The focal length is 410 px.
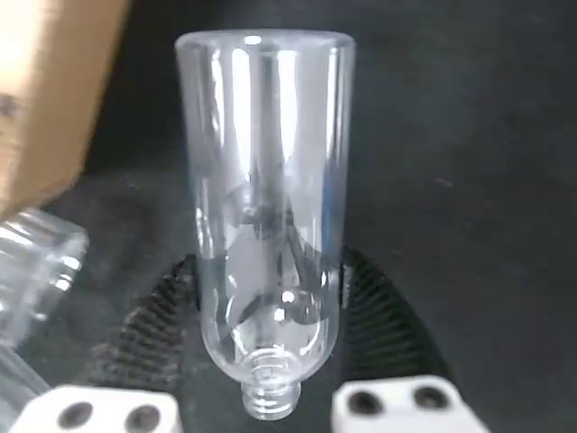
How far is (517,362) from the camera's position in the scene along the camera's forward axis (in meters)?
0.174

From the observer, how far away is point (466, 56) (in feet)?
0.428

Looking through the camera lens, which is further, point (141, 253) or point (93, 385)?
point (141, 253)

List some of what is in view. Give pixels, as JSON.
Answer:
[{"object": "box", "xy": [45, 91]}, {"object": "uncapped clear bottle", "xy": [267, 198]}]

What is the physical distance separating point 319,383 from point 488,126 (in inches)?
4.74

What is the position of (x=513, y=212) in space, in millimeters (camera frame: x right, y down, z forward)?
(83, 0, 149)

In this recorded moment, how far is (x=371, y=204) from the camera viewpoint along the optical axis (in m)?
0.147

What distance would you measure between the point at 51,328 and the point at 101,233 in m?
0.048

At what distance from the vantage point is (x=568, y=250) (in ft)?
0.507

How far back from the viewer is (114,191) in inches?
5.65

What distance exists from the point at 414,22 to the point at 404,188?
0.175 ft

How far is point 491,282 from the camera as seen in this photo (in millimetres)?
159

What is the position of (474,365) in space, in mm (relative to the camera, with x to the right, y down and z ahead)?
(81, 65, 174)

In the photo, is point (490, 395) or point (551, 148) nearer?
point (551, 148)

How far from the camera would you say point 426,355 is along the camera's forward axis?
9.0cm

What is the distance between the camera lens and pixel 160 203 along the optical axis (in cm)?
14.5

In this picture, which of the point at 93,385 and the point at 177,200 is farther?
the point at 177,200

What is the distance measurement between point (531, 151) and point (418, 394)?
0.101 meters
